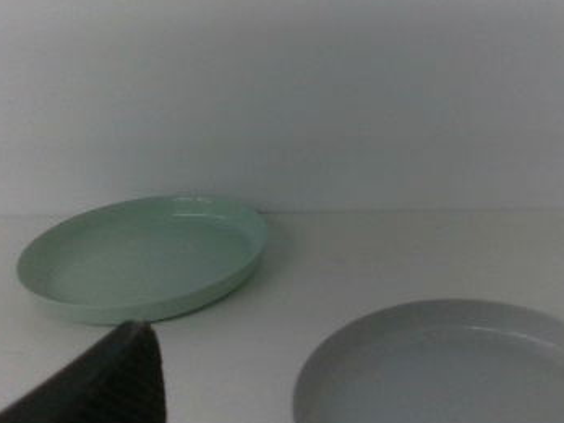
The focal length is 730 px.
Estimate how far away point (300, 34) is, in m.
0.61
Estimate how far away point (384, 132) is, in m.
0.64
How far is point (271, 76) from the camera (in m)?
0.63
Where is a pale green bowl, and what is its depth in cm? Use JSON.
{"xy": [141, 260], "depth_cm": 57.3}
